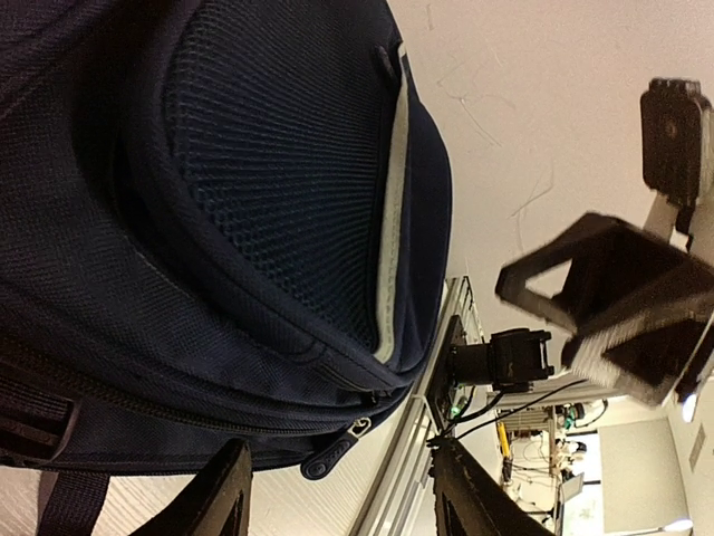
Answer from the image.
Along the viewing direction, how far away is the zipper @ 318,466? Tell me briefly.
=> The camera sees the zipper @ 318,466 at a depth of 15.3 centimeters.
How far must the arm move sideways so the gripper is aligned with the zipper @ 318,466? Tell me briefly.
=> Taken left-right from the claw, the zipper @ 318,466 is located 1.3 centimeters left.
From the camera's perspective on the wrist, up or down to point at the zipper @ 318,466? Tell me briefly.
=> In this camera frame, the fingers aim at the zipper @ 318,466 once they move down.
